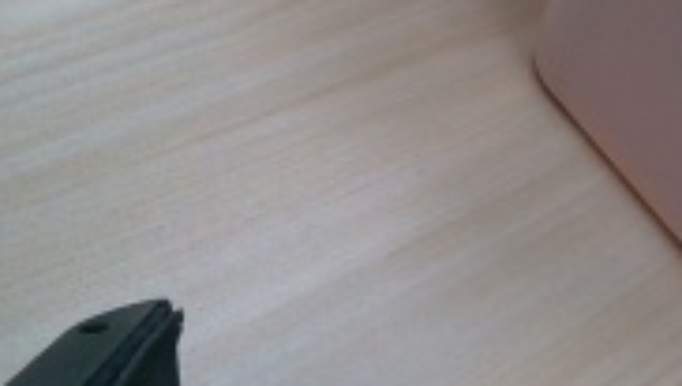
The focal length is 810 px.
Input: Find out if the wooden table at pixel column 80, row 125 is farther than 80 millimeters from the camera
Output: yes
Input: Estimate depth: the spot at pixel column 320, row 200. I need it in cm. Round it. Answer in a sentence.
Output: Seen from the camera, the spot at pixel column 320, row 200 lies at a depth of 18 centimeters.
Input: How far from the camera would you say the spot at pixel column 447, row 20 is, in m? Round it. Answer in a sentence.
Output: The camera sees the spot at pixel column 447, row 20 at a depth of 0.23 meters.
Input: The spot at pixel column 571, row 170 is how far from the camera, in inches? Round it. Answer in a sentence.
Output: From the viewpoint of this photo, the spot at pixel column 571, row 170 is 8 inches away.
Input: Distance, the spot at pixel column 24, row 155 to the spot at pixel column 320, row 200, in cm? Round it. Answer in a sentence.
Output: The direct distance between the spot at pixel column 24, row 155 and the spot at pixel column 320, row 200 works out to 6 centimeters.
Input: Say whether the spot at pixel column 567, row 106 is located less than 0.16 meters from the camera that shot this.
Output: no
